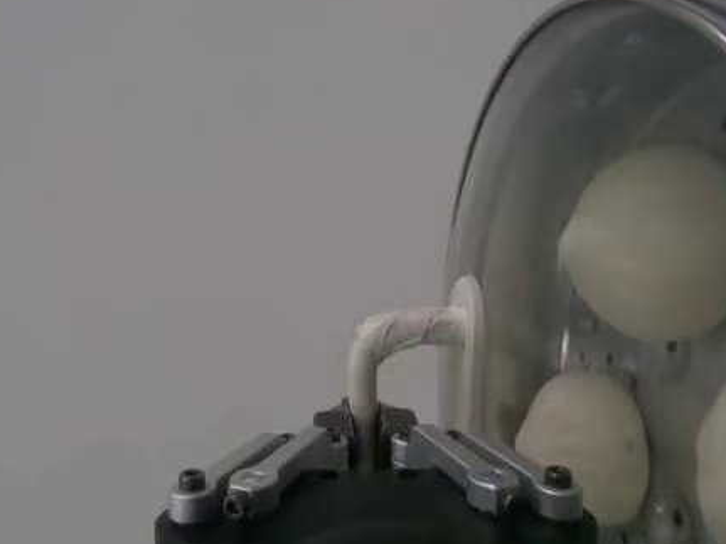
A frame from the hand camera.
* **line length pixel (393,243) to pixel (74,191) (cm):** 29.6
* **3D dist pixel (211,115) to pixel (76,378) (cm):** 27.2
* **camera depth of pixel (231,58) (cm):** 50.7
